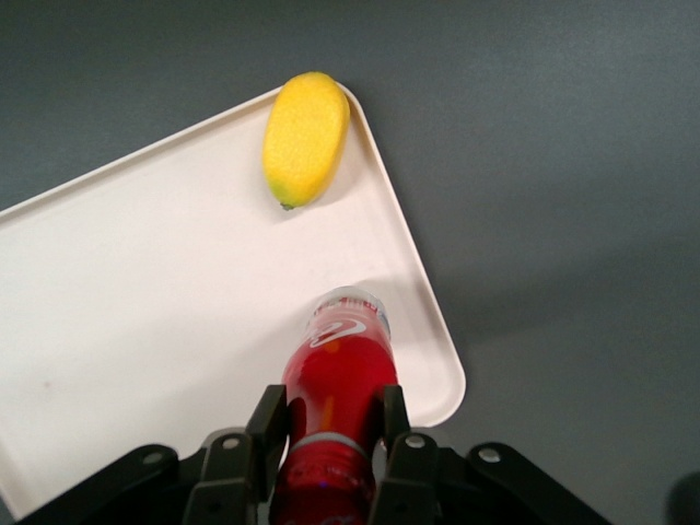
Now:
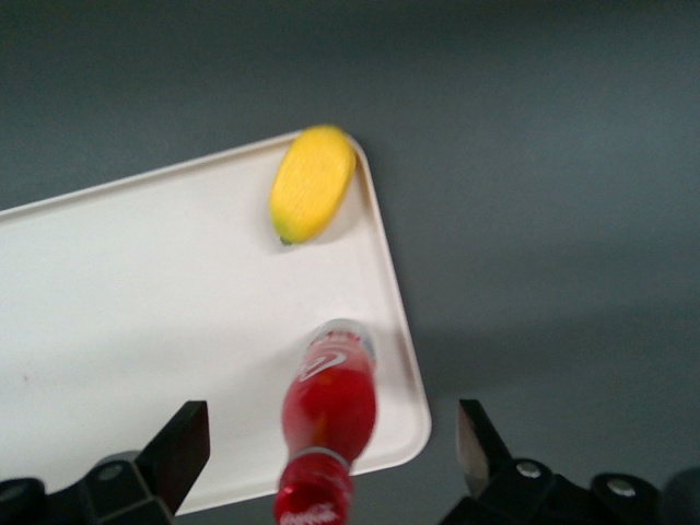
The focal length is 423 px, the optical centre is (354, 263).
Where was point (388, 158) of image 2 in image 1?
[384, 100]
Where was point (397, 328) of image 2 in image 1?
[418, 281]
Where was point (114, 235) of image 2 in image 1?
[108, 226]
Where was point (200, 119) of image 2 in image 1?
[176, 88]
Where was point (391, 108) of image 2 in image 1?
[379, 44]
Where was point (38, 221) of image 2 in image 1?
[28, 223]
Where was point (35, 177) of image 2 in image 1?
[15, 177]
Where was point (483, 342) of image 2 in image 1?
[511, 285]
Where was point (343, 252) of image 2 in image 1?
[350, 209]
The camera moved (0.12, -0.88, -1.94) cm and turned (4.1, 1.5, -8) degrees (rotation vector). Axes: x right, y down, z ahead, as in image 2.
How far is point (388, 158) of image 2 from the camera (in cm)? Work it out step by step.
Same point in image 1: (384, 100)
Lens distortion: small
With the camera's turn undone = (384, 100) rotated by (-4.1, -1.5, 8) degrees = (392, 139)
Shift in y = 139 - 158 = -19 px
Pixels from centre = 139 - 263 = -124 px
Depth = (focal length × move down - pixels from centre × move ahead) / shift = (423 × (-0.88) - (-124) × (-1.94)) / (-19) = (-372.24 - 240.56) / (-19) = -612.8 / (-19) = 32.3 cm
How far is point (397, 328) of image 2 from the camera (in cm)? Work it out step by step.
Same point in image 1: (418, 281)
Lens distortion: small
With the camera's turn undone = (418, 281) rotated by (-4.1, -1.5, 8) degrees = (402, 319)
Shift in y = 319 - 328 = -9 px, too small to triangulate
Depth ≈ 32.6 cm
